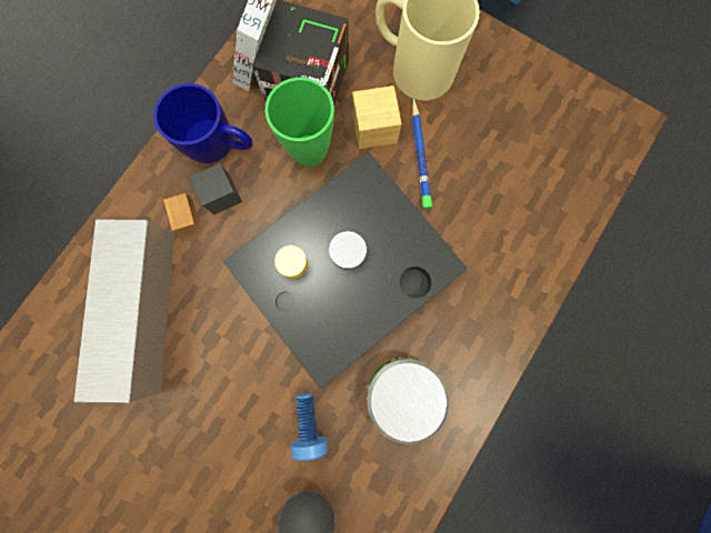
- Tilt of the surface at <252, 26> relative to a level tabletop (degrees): 20
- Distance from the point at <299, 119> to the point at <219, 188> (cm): 12.1
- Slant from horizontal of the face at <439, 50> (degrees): 90
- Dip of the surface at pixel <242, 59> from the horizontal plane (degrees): 90
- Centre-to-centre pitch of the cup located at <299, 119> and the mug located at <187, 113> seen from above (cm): 12.5
